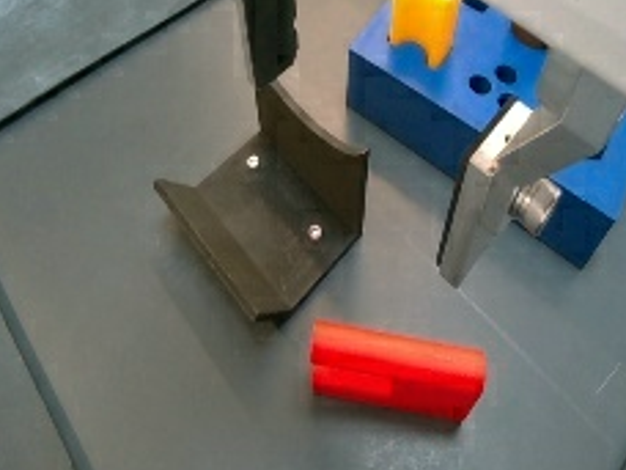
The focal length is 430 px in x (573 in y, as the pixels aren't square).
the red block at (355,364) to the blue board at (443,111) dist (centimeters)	17
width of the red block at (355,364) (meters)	0.04
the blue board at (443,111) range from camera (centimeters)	34
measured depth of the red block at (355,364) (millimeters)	248
